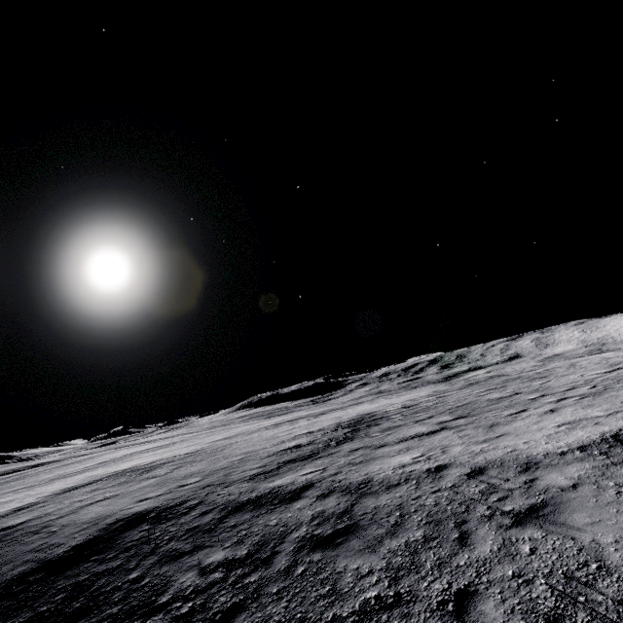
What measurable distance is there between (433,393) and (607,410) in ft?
59.3

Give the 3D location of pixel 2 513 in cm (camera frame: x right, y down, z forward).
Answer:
(-1795, 1173, 1809)

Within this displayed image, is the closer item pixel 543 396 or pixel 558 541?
pixel 558 541

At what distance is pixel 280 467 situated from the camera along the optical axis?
511 inches

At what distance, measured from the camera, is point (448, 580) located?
4984mm

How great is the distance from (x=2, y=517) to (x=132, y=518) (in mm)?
12301

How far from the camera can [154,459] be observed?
84.1ft

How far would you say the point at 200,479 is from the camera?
1451 cm

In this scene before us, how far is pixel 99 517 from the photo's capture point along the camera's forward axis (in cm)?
1228

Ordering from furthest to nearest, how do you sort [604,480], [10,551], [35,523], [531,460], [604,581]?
[35,523], [10,551], [531,460], [604,480], [604,581]

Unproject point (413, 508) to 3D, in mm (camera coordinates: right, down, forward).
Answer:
(2319, 4494, 7102)

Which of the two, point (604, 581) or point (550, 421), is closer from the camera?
point (604, 581)

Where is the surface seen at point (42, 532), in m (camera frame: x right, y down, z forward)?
(-10.66, 8.77, 12.34)

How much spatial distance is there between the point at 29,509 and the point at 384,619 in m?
21.7

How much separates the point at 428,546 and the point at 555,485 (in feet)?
9.75

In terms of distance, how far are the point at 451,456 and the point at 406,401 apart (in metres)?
17.0

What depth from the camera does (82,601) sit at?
7422 mm

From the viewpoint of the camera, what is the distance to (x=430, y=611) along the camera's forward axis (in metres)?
4.56

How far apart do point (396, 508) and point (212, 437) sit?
33.9 m

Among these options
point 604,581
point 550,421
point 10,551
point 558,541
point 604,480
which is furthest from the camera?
point 10,551

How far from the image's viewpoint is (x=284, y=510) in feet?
28.8

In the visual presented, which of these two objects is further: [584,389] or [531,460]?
[584,389]

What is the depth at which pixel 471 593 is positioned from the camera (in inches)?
183
